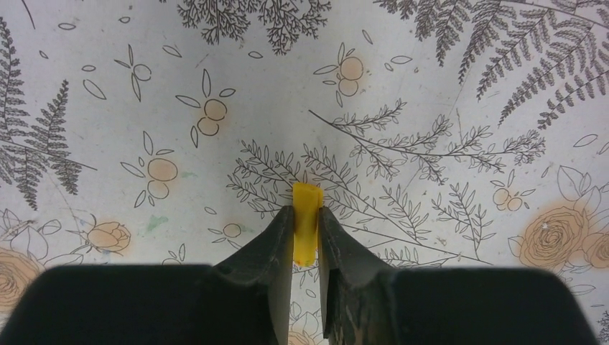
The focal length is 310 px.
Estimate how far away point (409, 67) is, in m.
0.136
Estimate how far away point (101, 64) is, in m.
0.122
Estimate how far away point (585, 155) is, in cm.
16.1
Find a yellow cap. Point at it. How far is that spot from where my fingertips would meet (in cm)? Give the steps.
Where the fingertips would meet: at (305, 212), depth ≈ 14.9 cm
Yellow cap: at (307, 208), depth ≈ 14.5 cm
Forward = object depth − fingertip depth = 14.5 − 14.9 = -0.4 cm
Right of the fingertips ≈ 0.1 cm
Down from the fingertips ≈ -0.2 cm
Distance = √(forward² + right² + down²) = √((-0.4)² + 0.1² + (-0.2)²) = 0.5 cm
